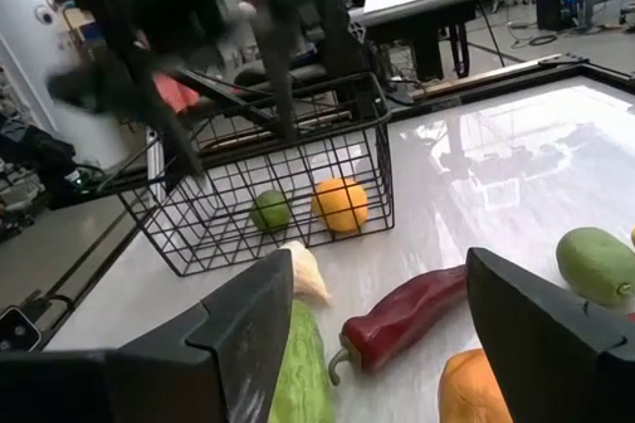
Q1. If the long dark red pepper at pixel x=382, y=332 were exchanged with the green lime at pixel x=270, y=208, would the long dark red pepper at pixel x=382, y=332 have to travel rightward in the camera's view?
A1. No

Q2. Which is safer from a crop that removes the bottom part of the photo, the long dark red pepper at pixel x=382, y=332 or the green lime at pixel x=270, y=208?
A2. The green lime

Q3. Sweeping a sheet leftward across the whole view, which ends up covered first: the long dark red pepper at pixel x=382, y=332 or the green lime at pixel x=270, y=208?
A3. The long dark red pepper

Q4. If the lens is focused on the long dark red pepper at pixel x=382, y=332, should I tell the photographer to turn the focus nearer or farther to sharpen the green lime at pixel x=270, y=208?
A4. Farther

